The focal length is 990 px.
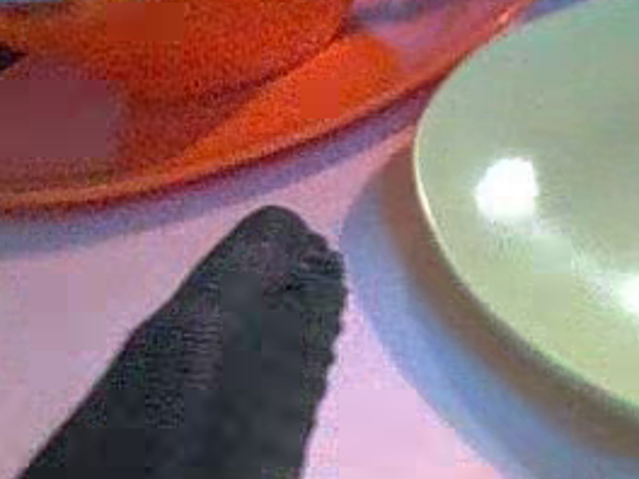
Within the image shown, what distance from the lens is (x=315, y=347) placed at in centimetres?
9.5

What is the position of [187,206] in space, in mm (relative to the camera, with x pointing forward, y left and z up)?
(294, 37, 10)

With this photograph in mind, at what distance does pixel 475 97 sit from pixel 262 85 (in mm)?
103

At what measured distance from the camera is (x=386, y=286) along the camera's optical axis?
0.221m

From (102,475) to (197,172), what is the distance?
0.236m

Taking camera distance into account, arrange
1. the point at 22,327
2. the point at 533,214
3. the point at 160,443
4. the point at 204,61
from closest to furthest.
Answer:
the point at 160,443 → the point at 533,214 → the point at 22,327 → the point at 204,61

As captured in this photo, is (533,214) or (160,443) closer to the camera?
(160,443)

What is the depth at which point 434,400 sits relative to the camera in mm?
186

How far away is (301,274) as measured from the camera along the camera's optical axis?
0.303ft

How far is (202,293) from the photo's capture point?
87 millimetres

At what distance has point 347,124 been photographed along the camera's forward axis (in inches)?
12.03

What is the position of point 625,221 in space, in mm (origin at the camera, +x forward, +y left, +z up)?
(204, -66, 4)

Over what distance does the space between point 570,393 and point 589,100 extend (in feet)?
0.337

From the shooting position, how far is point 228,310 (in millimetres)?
82

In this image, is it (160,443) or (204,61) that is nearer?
(160,443)

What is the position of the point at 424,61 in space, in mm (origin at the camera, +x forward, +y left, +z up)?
(314, -34, 57)

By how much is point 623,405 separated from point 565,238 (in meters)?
0.053

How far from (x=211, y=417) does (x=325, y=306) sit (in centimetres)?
2.9

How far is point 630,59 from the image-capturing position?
0.260 meters

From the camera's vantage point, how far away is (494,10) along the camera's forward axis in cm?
33.4

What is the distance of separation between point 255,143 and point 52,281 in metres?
0.068

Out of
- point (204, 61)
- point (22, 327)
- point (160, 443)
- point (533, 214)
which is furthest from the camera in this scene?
point (204, 61)
